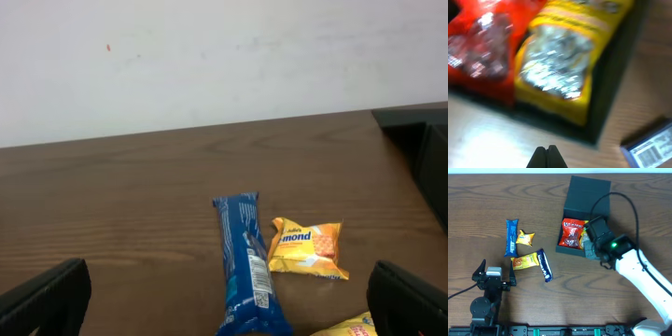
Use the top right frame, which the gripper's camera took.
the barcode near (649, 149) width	2.4 centimeters
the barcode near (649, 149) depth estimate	21.0 centimeters
